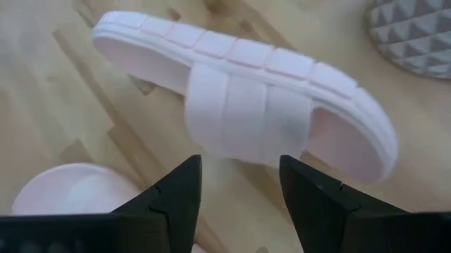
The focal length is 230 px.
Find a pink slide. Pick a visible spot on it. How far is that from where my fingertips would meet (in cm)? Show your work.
Where the fingertips would meet: at (246, 163), depth ~ 10.9 cm
Pink slide: at (275, 105), depth ~ 12.4 cm
Ahead = object depth - fingertip depth = 12.4 - 10.9 = 1.5 cm
Right of the fingertips ~ 1.7 cm
Down from the fingertips ~ -2.9 cm
Total distance = sqrt(ahead**2 + right**2 + down**2) = sqrt(1.5**2 + 1.7**2 + (-2.9)**2) = 3.7 cm
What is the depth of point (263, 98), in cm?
12.5
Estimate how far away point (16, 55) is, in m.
0.287
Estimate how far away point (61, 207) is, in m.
0.207
